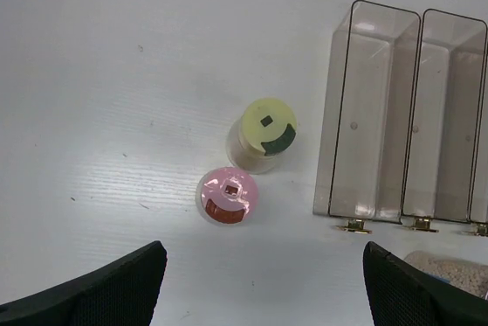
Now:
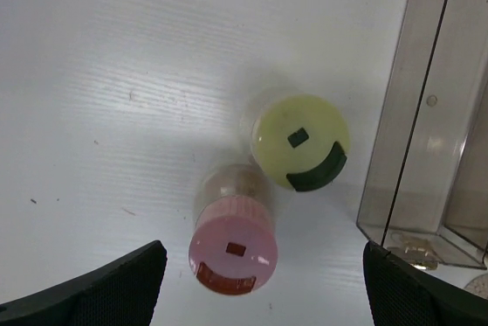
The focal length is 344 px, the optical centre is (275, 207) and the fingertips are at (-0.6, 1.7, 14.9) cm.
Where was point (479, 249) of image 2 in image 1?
[398, 217]
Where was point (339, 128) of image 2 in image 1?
[289, 115]
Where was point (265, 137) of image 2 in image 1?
[248, 121]
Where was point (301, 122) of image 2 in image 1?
[267, 112]
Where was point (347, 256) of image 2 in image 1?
[308, 235]
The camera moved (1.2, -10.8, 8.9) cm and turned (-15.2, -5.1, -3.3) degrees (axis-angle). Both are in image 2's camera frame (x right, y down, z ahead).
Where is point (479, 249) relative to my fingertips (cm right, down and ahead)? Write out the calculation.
Same point in image 1: (398, 217)
Lens distortion: small
Without the rotation = (398, 217) rotated by (15.2, 5.1, 3.3) degrees = (440, 131)
Shift in y = 131 - 249 = -118 px
Pixels from centre = 131 - 207 = -76 px
Depth = (focal length * move down - pixels from centre * move ahead) / shift = (344 * (-10.8) - (-76) * 8.9) / (-118) = (-3715.2 - (-676.4)) / (-118) = -3038.8 / (-118) = 25.8 cm
Right of the camera ~ 15.5 cm
Down from the camera ~ 3.2 cm
Offset = (right, down, depth) - fingertips = (15.5, 3.2, 25.8) - (-0.6, 1.7, 14.9) = (16.1, 1.5, 10.9) cm
Is that point where the fingertips would close? no
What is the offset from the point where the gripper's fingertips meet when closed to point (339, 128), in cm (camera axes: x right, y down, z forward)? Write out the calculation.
Same point in image 1: (289, 115)
Lens distortion: small
Without the rotation = (289, 115) rotated by (15.2, 5.1, 3.3) degrees = (332, 8)
Shift in y = 8 - 128 = -120 px
Pixels from centre = 8 - 207 = -199 px
Depth = (focal length * move down - pixels from centre * move ahead) / shift = (344 * (-10.8) - (-199) * 8.9) / (-120) = (-3715.2 - (-1771.1)) / (-120) = -1944.1 / (-120) = 16.2 cm
Right of the camera = (x - centre x) * depth / focal length = (339 - 275) * 16.2 / 344 = 3.0 cm
Down from the camera = (y - centre y) * depth / focal length = (128 - 207) * 16.2 / 344 = -3.7 cm
Offset = (right, down, depth) - fingertips = (3.0, -3.7, 16.2) - (-0.6, 1.7, 14.9) = (3.6, -5.4, 1.3) cm
Is that point where the fingertips would close? no
